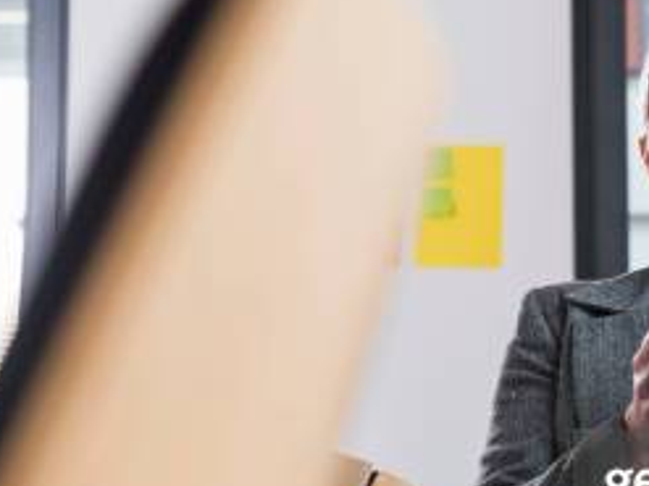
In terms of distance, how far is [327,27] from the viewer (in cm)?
50

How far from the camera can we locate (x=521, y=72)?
4.27m

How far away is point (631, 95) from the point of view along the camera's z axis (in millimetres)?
4296

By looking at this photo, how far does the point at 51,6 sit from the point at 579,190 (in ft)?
4.02

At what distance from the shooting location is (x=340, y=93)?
52cm

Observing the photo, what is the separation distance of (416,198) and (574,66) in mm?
3655

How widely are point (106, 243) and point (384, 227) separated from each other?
16 centimetres

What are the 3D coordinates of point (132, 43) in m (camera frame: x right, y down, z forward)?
(-0.05, -0.05, 0.48)

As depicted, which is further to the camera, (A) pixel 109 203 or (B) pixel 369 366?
(B) pixel 369 366

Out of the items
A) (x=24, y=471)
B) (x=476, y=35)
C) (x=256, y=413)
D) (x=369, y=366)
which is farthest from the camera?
(x=476, y=35)

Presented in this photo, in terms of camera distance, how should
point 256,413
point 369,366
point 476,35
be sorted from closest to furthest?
point 256,413, point 369,366, point 476,35

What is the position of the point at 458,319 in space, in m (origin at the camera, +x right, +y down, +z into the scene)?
(0.28, 0.16, 4.19)

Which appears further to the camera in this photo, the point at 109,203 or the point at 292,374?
the point at 292,374

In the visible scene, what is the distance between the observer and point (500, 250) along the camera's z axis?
13.8 feet

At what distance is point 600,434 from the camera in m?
1.45

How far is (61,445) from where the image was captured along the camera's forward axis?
0.45 m

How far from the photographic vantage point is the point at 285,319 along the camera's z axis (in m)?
0.53

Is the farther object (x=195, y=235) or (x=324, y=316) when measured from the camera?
(x=324, y=316)

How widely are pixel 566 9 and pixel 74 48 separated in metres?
1.07

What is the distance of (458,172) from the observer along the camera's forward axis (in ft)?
13.9

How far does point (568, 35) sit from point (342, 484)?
3576 millimetres

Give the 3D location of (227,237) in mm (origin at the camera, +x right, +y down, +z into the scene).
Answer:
(-23, -1, 480)

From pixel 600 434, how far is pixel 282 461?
35.8 inches
